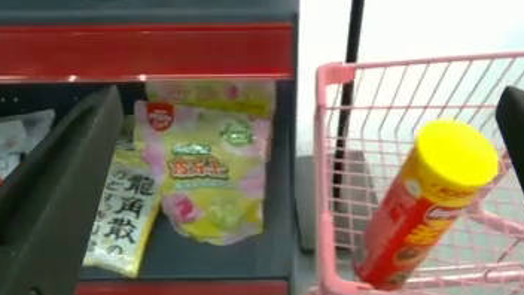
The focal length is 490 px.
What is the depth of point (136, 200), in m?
0.713
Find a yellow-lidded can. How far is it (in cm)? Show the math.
Pixel: (451, 166)
Edges: (393, 182), (447, 229)
Size in pixels = sqrt((447 - 393)^2 + (229 - 182)^2) = 72 px
True size: about 6.3 cm
Depth = focal length * true size / size in pixels = 490 * 6.3 / 72 = 42.9 cm
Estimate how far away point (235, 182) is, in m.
0.616
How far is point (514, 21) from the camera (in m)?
1.950
